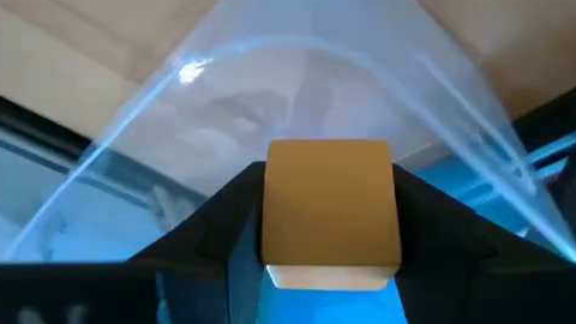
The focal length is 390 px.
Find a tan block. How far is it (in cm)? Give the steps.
Location: (329, 227)
Opposite edges: (331, 141), (331, 288)
Apparent size = 288 - 141 = 147 px
Actual size ~ 3.4 cm
Distance from the camera = focal length * actual size / apparent size = 390 * 3.4 / 147 = 9.0 cm
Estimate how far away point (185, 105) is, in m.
0.189
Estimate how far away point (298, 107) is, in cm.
18.0
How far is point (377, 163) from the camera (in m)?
0.090
